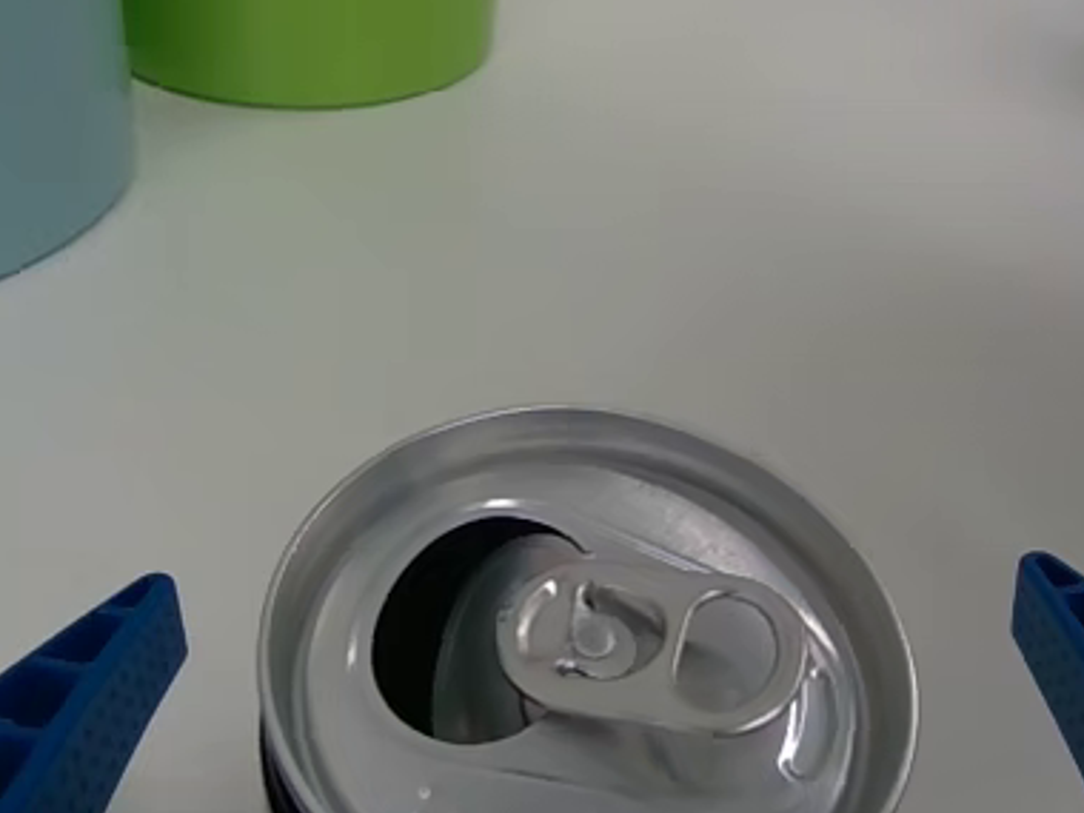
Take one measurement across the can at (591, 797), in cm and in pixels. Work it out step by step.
Physical size ≈ 4.6 cm
Edge pixels: (269, 797), (897, 797)
Size in pixels = 897 − 269 = 628 px
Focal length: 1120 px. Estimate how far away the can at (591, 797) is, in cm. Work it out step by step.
Distance from the camera = focal length × physical size ÷ size in pixels = 1120 × 4.6 ÷ 628 = 8.2 cm
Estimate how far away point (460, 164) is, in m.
0.361
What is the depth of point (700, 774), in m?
0.083
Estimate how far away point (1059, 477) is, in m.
0.266
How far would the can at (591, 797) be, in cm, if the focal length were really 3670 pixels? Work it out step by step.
Distance from the camera = focal length × physical size ÷ size in pixels = 3670 × 4.6 ÷ 628 = 26.9 cm
